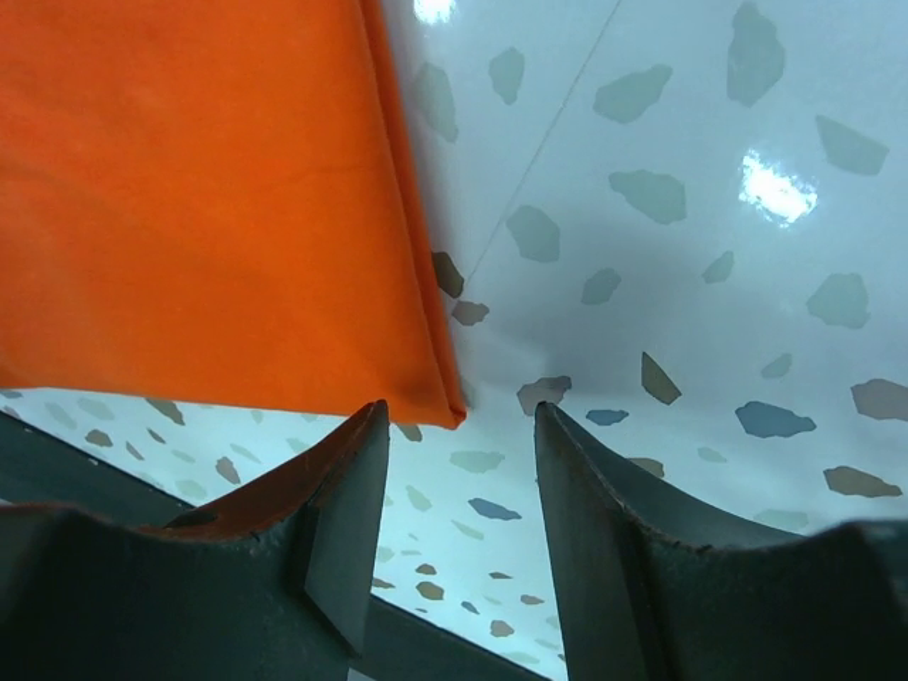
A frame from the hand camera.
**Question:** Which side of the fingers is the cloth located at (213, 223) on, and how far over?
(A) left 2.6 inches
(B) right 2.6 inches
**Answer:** A

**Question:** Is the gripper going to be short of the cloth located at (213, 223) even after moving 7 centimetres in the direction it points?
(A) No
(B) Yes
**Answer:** A

